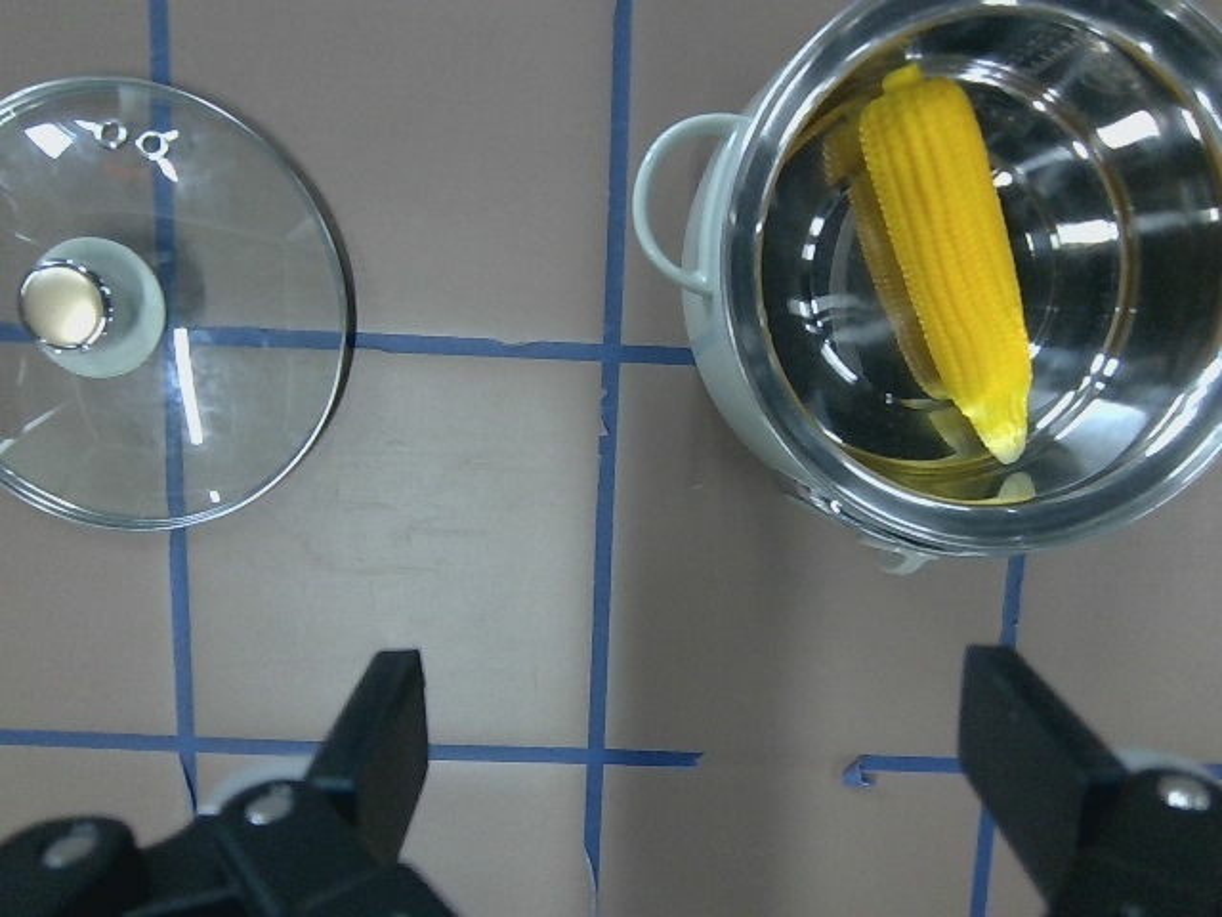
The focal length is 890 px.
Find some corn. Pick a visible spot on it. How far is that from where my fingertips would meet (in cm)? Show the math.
Where the fingertips would meet: pixel (690, 672), depth: about 15.9 cm
Corn: pixel (930, 190), depth: about 38.3 cm
Forward = object depth - fingertip depth = 38.3 - 15.9 = 22.4 cm
Right of the fingertips: about 11.9 cm
Down from the fingertips: about -15.2 cm
Straight-line distance = sqrt(forward^2 + right^2 + down^2) = sqrt(22.4^2 + 11.9^2 + (-15.2)^2) = 29.6 cm
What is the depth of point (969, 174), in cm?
38.1
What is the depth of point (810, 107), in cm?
35.3
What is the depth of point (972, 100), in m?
0.410
